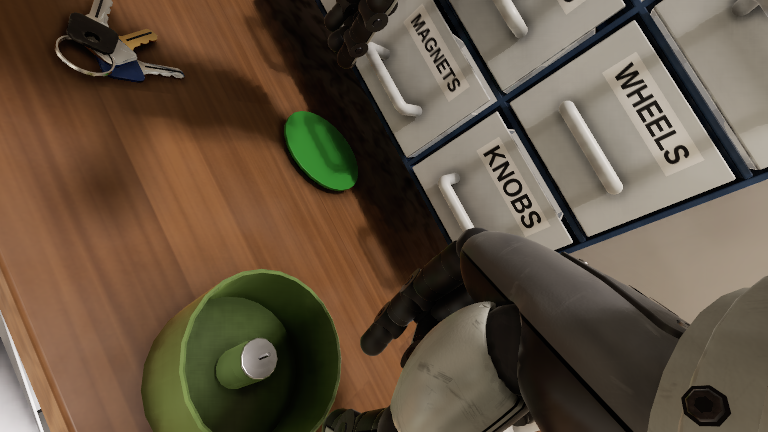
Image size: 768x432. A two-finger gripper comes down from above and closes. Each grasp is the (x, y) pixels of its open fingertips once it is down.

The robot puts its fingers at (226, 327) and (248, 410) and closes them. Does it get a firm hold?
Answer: Yes

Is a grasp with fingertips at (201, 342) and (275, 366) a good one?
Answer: Yes

